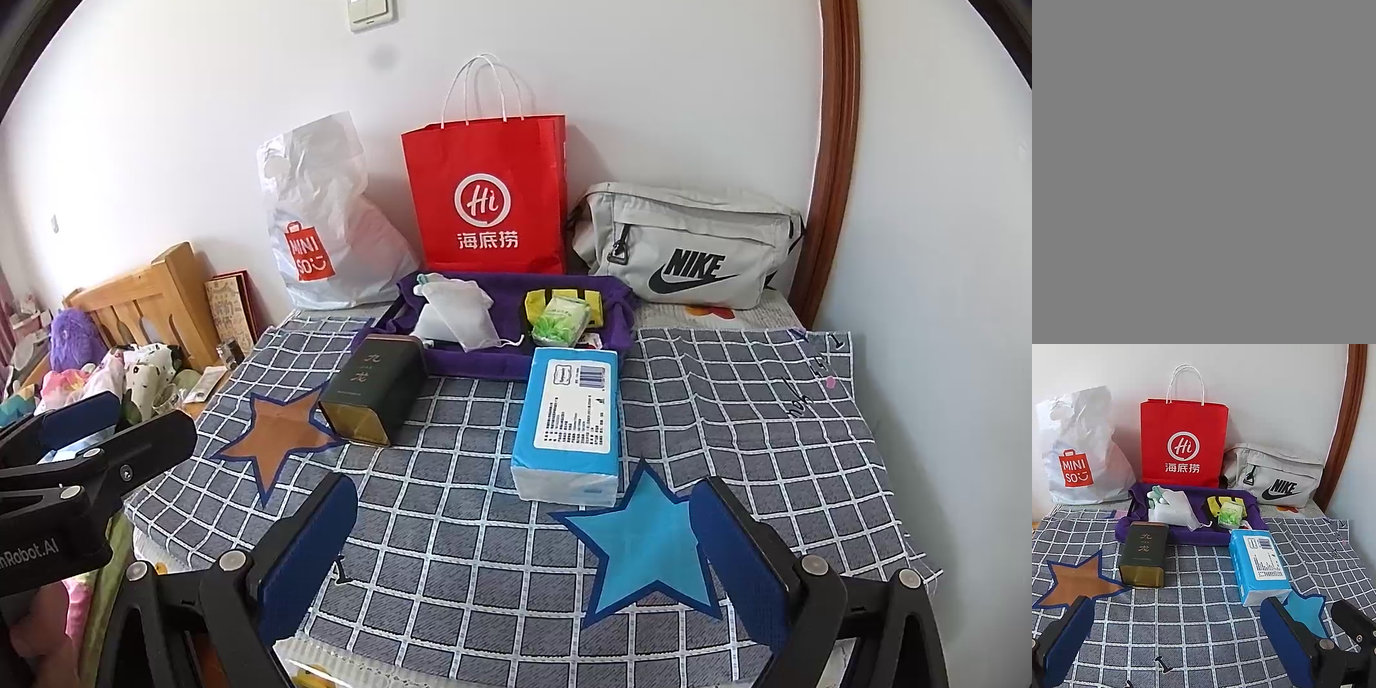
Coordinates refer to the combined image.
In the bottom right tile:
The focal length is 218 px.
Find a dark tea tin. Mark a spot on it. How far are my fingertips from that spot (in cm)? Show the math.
Where the fingertips would meet: at (1176, 595), depth: about 13.1 cm
Dark tea tin: at (1143, 554), depth: about 38.0 cm
Ahead = object depth - fingertip depth = 38.0 - 13.1 = 24.9 cm
Right of the fingertips: about -5.9 cm
Down from the fingertips: about -0.7 cm
Total distance = sqrt(ahead^2 + right^2 + down^2) = sqrt(24.9^2 + (-5.9)^2 + (-0.7)^2) = 25.6 cm
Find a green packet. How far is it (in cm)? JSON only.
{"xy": [1230, 516], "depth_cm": 52.5}
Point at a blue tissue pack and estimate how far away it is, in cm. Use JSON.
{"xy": [1259, 565], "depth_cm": 38.2}
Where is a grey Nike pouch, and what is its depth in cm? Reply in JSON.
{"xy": [1276, 480], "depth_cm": 59.7}
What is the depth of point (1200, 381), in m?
0.523
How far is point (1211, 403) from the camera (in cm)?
56.8
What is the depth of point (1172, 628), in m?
0.340
